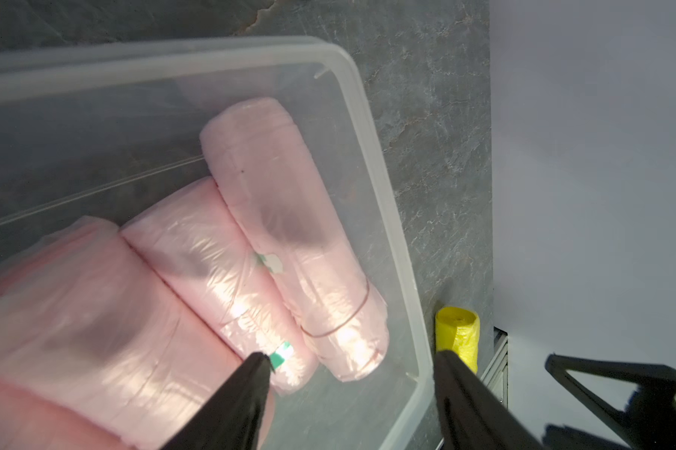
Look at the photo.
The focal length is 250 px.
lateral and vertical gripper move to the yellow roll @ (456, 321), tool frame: 14 centimeters to the right and 16 centimeters down
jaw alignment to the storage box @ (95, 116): 12 centimeters to the left and 8 centimeters up
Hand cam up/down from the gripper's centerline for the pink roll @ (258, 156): up
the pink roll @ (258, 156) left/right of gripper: left
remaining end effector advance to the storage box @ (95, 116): 6 centimeters
